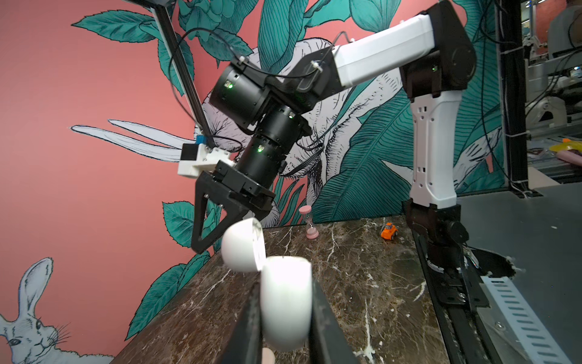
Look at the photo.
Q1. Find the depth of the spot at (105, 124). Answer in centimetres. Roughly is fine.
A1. 62

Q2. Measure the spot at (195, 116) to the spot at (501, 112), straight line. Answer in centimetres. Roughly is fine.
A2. 107

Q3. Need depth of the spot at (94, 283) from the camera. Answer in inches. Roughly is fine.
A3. 21

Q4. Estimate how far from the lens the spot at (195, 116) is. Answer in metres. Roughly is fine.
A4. 0.92

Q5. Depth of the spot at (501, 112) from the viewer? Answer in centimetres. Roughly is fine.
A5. 57

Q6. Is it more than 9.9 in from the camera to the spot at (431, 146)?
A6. Yes.

